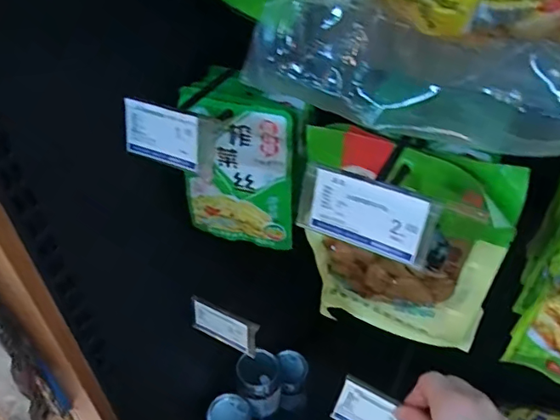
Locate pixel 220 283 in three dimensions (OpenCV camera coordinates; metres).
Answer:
(-0.129, 0.158, 1.097)

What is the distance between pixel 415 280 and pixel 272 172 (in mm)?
148

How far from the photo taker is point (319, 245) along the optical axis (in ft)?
1.465

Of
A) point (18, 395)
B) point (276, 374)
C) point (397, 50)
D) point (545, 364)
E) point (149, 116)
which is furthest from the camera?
point (276, 374)

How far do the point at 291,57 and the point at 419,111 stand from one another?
0.068 metres

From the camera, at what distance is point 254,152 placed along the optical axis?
1.433 ft

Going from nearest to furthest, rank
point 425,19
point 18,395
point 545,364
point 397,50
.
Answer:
point 425,19, point 397,50, point 545,364, point 18,395

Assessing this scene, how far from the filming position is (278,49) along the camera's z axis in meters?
0.246

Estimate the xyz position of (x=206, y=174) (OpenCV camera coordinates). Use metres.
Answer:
(-0.068, -0.033, 0.473)

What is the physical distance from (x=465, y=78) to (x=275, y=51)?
9.0 cm

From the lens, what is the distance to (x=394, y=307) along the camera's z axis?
462mm

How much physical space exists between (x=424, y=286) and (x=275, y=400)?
49.9 centimetres

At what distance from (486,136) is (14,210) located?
323mm

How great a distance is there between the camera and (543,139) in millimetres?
238

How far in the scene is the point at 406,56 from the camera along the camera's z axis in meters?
0.250

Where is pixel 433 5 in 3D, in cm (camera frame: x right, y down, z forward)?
(6.3, -8.4, 21.6)

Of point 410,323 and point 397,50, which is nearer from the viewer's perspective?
point 397,50

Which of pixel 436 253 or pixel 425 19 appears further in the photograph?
pixel 436 253

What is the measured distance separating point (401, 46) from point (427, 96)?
0.088 ft

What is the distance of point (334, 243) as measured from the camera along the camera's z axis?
0.440 m

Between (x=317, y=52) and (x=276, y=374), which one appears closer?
(x=317, y=52)

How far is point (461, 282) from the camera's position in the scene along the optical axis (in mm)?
401

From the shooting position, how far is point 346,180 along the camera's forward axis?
0.298m
